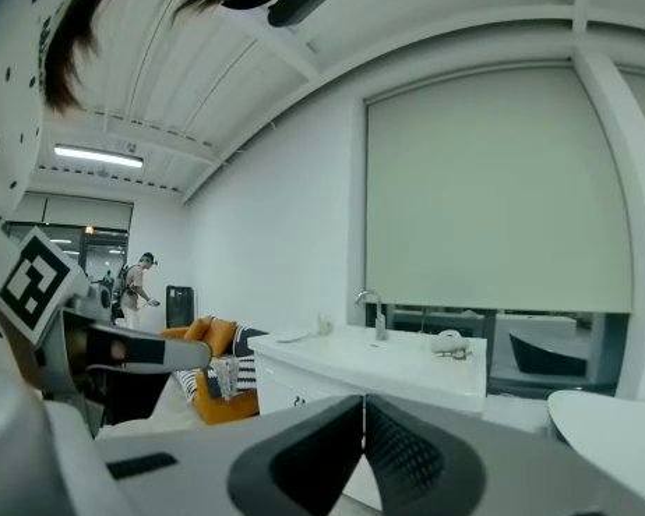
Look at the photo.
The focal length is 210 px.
1. Straight-line distance, point (317, 140) to point (251, 343), in inches? Answer in JSON.
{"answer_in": 59.9}
2. From point (240, 353), how far is point (292, 405), in inches? Answer in JSON.
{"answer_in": 48.4}
3. How far back from the lens is point (496, 218), in inches? Answer in JSON.
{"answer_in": 34.4}
4. Who is nearer to the camera, point (317, 140) or point (251, 343)? Answer in JSON.
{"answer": "point (251, 343)"}
5. Which is at less depth: point (292, 405) or point (240, 353)? Answer in JSON.
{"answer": "point (292, 405)"}
6. Please tell me the depth of point (534, 321) as seen from the camera. Report lengths in inches. Answer in JSON.
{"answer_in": 69.8}
7. What's the camera depth reading for point (535, 308), in inches? Answer in JSON.
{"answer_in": 26.9}
